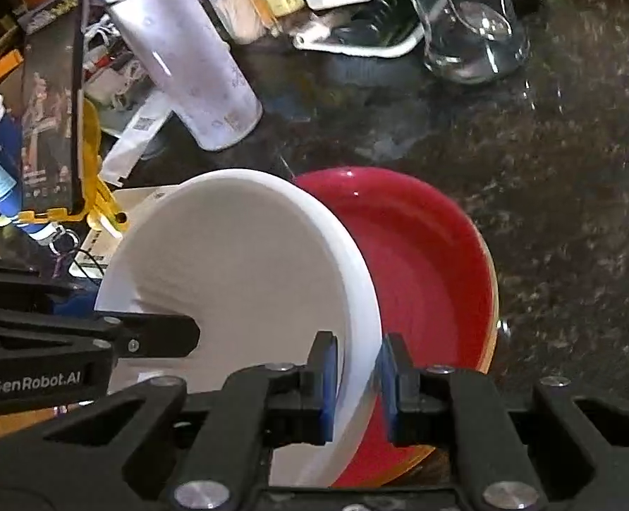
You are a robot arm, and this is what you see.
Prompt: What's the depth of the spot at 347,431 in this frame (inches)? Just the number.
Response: 5

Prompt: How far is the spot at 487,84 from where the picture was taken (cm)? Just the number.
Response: 34

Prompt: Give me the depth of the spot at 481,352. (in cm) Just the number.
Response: 21

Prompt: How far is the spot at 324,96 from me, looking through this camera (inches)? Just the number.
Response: 16

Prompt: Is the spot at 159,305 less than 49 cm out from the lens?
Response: Yes

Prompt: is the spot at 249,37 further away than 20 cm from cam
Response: Yes

